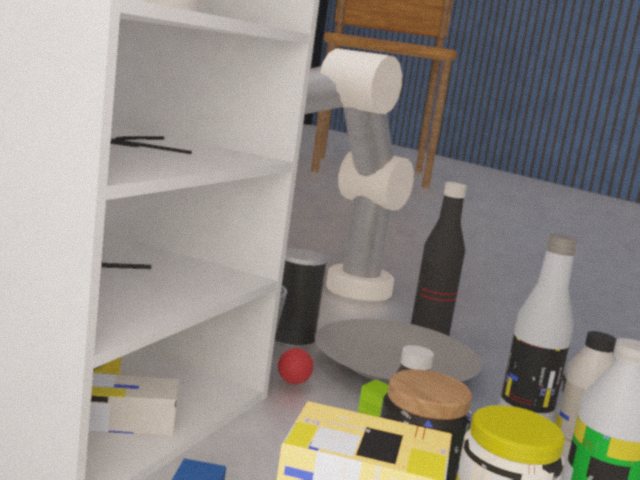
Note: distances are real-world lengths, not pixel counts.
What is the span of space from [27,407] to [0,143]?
0.20 meters

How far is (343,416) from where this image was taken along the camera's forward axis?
1.642 ft

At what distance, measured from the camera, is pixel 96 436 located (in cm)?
72.4

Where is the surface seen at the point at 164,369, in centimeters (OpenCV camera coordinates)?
(-17.8, 14.9, 88.9)

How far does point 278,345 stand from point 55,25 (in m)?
0.59

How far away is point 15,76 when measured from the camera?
56.0 cm

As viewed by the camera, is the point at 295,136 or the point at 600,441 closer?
the point at 600,441

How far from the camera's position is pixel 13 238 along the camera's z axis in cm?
58.6

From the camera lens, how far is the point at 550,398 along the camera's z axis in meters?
0.84

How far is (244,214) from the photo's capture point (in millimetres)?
843

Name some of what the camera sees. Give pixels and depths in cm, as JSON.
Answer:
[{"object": "can", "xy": [301, 298], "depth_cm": 101.8}, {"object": "jar", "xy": [511, 446], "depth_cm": 56.0}]

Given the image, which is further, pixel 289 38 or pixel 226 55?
pixel 226 55

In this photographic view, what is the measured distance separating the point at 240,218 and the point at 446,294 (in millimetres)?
396

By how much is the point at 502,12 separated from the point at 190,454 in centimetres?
307.7

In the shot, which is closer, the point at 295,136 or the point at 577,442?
the point at 577,442

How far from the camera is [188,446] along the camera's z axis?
74.3 cm

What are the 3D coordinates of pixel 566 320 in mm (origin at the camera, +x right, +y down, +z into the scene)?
(262, 86, 823)

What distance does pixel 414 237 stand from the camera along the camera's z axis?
1825 millimetres
